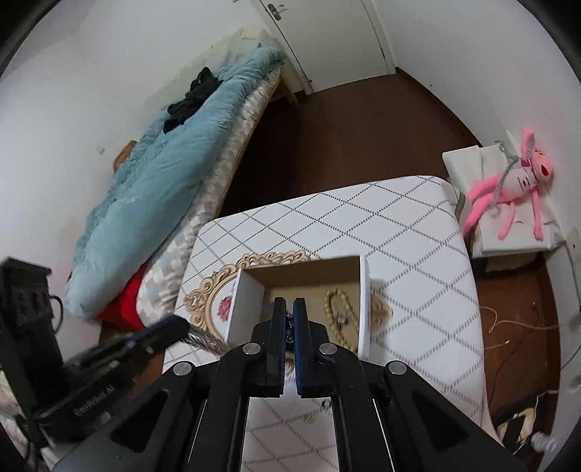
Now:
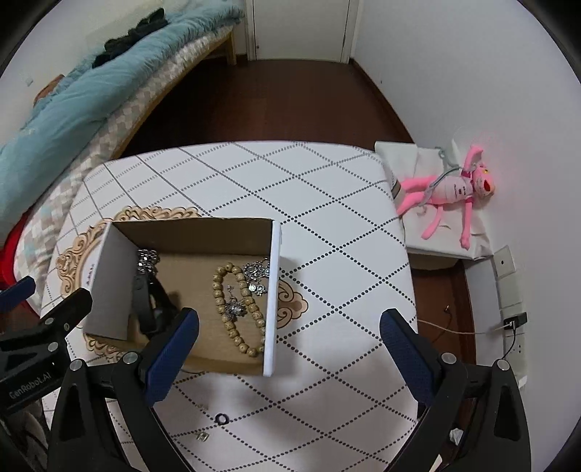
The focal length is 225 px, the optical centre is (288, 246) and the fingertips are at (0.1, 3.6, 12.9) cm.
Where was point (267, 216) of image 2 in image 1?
[357, 252]
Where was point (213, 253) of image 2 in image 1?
[320, 283]
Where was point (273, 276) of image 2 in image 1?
[363, 294]
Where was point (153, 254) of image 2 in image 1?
[276, 289]
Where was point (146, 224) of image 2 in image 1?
[270, 268]
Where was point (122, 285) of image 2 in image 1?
[254, 314]
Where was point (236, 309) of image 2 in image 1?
[341, 320]
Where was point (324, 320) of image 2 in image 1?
[405, 323]
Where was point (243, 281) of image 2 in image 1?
[345, 300]
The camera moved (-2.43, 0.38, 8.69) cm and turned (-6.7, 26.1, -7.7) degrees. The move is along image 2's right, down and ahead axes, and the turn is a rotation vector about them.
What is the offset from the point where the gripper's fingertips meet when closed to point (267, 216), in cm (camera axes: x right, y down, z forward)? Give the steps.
In image 1: (357, 252)
Lens distortion: too large to triangulate
Depth ≈ 26.5 cm
Right of the camera ≈ -2.6 cm
Down from the camera ≈ -3.7 cm
From the fingertips = (right, down, depth) − fingertips = (-2.6, -3.7, 26.5) − (0.1, 3.6, 12.9) = (-2.7, -7.3, 13.6) cm
If I closed now, would that point be between the fingertips? no
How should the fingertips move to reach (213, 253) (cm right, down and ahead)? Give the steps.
In image 1: (320, 283)
Lens distortion: small
Corrected for the turn = (320, 283) rotated by (6.7, -26.1, 7.7) degrees = (212, 254)
Parallax in x = 212 − 213 = -1 px, too small to triangulate
Depth ≈ 23.7 cm
Right of the camera ≈ -8.3 cm
Down from the camera ≈ 0.8 cm
From the fingertips = (right, down, depth) − fingertips = (-8.3, 0.8, 23.7) − (0.1, 3.6, 12.9) = (-8.4, -2.8, 10.8) cm
If I closed now, would that point be between the fingertips? no
